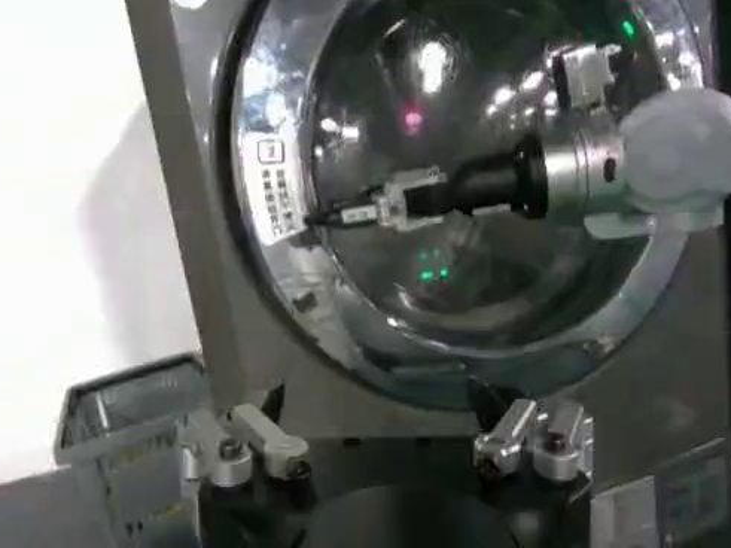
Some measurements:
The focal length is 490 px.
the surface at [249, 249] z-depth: 492mm
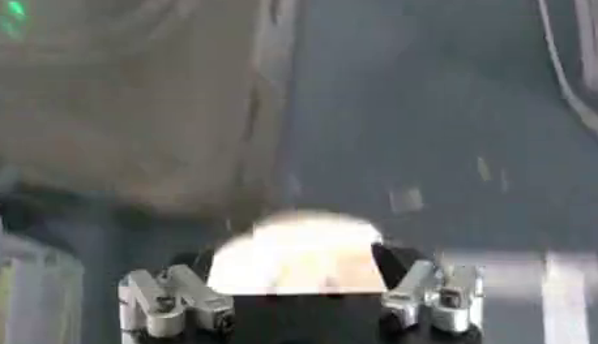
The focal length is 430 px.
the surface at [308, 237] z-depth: 434mm
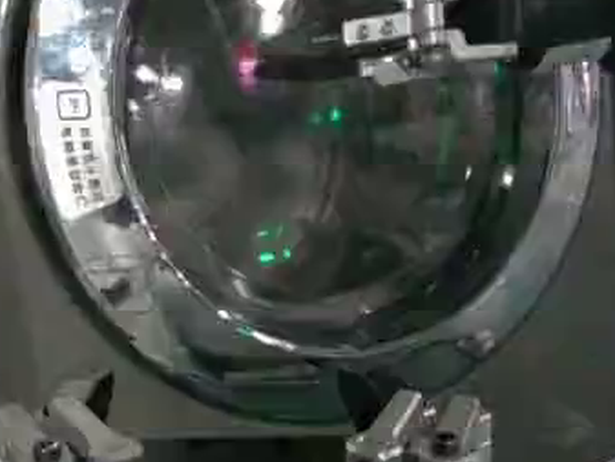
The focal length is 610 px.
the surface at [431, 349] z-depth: 548mm
